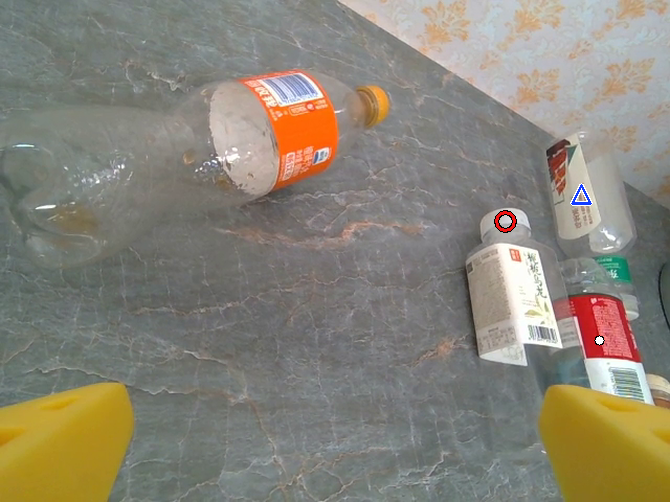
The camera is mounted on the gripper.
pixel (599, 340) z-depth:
0.316 m
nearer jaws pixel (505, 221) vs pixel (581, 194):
pixel (505, 221)
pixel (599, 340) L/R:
right
